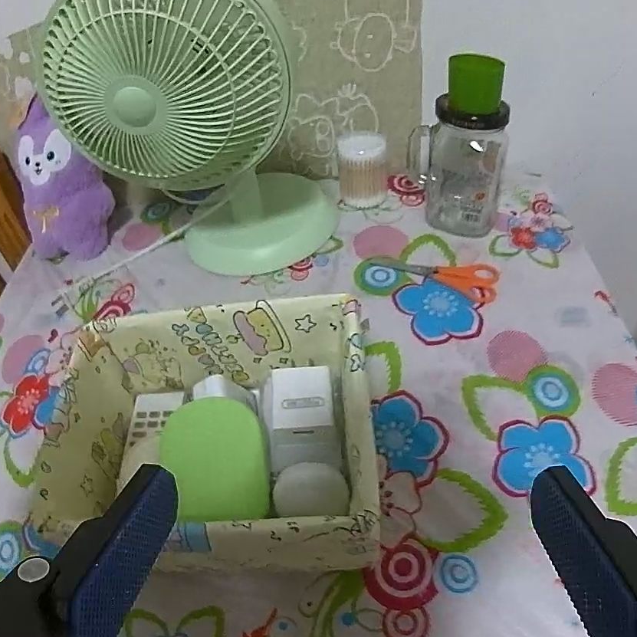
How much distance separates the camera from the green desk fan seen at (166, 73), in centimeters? 26.1cm
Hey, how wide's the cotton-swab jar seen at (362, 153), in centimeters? 5.3cm
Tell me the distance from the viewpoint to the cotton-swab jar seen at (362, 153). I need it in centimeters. 47.8cm
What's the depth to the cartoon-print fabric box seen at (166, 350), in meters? 0.321m
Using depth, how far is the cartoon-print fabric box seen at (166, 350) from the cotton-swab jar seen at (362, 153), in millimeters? 298mm
